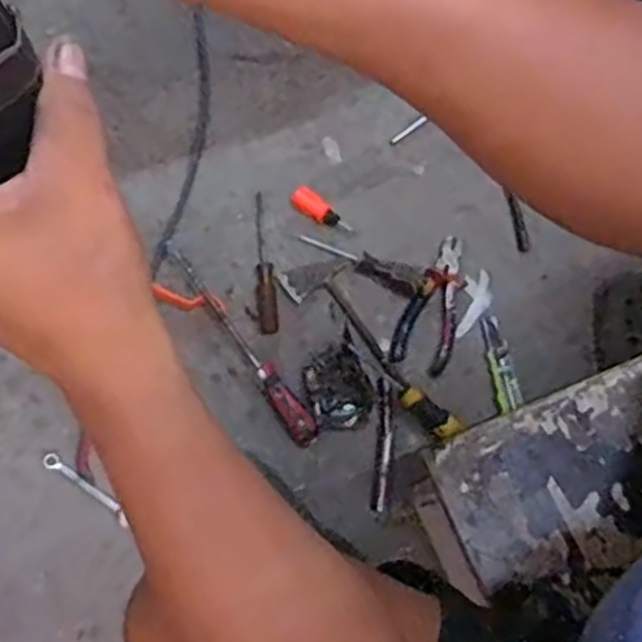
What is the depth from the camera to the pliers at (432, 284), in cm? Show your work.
Edges: (443, 239), (402, 362)
Actual size across the line of sight ~ 16.3 cm
Apparent size = sqrt((443 - 402)**2 + (362 - 239)**2) = 130 px
Focal length ~ 760 px
Depth = focal length * actual size / apparent size = 760 * 16.3 / 130 = 95.3 cm
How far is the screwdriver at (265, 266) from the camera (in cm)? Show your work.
Edges: (262, 194), (268, 336)
Actual size across the line of sight ~ 18.1 cm
Apparent size = sqrt((268 - 262)**2 + (336 - 194)**2) = 142 px
Depth = focal length * actual size / apparent size = 760 * 18.1 / 142 = 96.9 cm
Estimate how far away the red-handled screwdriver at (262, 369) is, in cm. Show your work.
Edges: (157, 283), (311, 444)
Actual size across the line of sight ~ 27.0 cm
Apparent size = sqrt((311 - 157)**2 + (444 - 283)**2) = 223 px
Depth = focal length * actual size / apparent size = 760 * 27.0 / 223 = 92.0 cm
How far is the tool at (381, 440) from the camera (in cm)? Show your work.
Edges: (386, 380), (378, 518)
Actual size across the line of sight ~ 16.4 cm
Apparent size = sqrt((386 - 378)**2 + (518 - 380)**2) = 138 px
Depth = focal length * actual size / apparent size = 760 * 16.4 / 138 = 90.3 cm
